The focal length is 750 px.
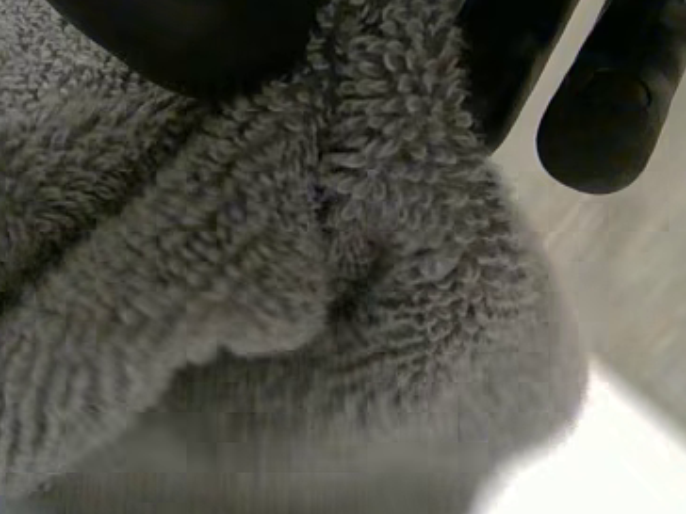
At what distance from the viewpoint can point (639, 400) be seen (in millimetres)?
536

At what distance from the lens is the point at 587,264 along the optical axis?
1.833 ft

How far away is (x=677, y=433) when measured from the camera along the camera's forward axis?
51.7 cm

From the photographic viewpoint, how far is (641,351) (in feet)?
1.756

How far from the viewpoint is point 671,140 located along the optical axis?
519mm

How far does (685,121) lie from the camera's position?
512 millimetres

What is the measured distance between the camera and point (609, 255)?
21.56 inches

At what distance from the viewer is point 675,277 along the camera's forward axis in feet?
1.707

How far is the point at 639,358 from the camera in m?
0.536
